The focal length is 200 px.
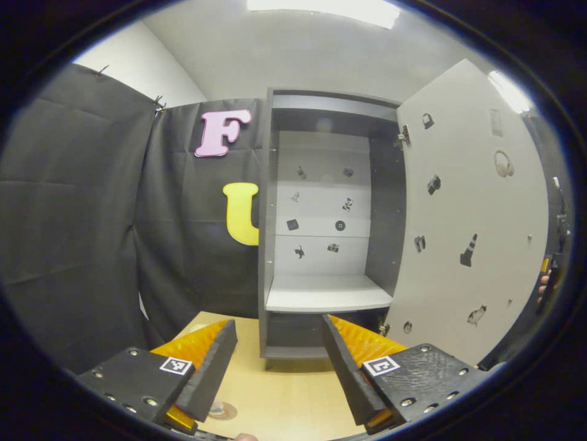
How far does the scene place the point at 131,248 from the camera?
31.09 inches

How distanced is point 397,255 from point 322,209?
14.43 inches

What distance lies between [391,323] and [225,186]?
38.15 inches

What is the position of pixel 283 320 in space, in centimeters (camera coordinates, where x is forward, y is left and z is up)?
(70.0, 3.3, -46.2)

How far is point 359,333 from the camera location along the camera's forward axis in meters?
0.111

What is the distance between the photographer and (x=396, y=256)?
519 mm

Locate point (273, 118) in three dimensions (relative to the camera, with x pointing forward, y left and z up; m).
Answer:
(0.474, 0.051, 0.323)

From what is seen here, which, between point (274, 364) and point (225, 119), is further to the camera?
point (225, 119)

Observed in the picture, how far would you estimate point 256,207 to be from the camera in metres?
0.933

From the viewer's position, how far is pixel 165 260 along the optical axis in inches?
35.15

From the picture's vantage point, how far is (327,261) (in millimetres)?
787

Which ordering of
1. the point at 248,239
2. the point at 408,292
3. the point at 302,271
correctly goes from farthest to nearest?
1. the point at 248,239
2. the point at 302,271
3. the point at 408,292

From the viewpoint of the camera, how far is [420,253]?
38.8 centimetres

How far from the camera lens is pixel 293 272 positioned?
0.782 meters

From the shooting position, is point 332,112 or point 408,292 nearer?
point 408,292

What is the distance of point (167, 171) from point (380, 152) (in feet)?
3.490

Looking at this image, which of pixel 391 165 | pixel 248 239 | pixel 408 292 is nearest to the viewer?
pixel 408 292

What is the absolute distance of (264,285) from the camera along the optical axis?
467 millimetres

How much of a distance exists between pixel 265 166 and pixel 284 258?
460 mm

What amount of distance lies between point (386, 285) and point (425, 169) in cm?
41.1

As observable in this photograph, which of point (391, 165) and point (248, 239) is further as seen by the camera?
point (248, 239)

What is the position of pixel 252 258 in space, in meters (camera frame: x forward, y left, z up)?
(0.947, 0.203, -0.215)

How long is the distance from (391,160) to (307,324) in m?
0.747
